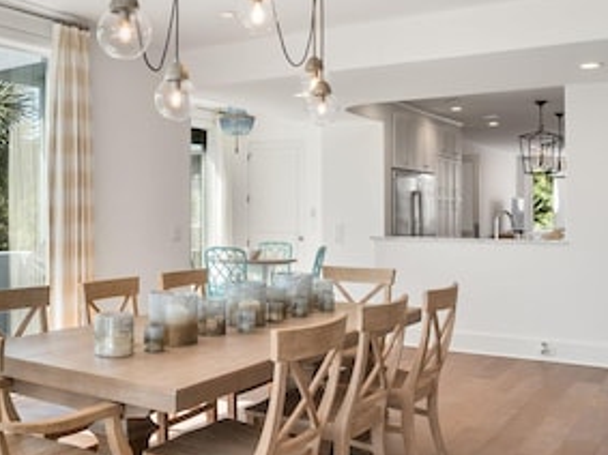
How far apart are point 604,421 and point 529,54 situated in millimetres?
2356

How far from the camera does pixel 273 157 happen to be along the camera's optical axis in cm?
948

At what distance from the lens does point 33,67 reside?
4.93 meters

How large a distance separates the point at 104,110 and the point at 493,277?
3.71m

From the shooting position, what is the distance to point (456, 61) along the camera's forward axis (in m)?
5.31

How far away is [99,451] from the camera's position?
2.48 m

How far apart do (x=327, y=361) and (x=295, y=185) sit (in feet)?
22.4

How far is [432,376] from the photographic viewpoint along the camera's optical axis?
3.74 metres

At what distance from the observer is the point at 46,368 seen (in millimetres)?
2255

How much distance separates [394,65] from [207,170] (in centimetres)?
450

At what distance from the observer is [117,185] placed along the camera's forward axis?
548cm

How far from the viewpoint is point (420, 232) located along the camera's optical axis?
9097 mm

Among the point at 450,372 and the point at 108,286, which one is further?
the point at 450,372

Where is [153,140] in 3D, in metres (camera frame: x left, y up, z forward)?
(1.25, 0.72, 5.85)

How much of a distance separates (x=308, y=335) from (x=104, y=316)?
2.38ft

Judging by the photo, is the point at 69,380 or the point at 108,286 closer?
the point at 69,380

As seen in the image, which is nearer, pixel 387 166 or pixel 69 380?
pixel 69 380

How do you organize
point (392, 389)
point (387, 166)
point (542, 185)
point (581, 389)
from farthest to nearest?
1. point (542, 185)
2. point (387, 166)
3. point (581, 389)
4. point (392, 389)

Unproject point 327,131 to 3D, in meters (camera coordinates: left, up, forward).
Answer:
(-0.22, 1.06, 8.27)

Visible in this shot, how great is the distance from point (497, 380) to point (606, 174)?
2.00 m

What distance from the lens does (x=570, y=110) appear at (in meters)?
6.52

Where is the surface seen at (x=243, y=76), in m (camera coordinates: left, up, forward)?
(0.50, 1.22, 5.86)

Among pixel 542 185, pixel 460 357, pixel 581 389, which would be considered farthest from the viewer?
pixel 542 185
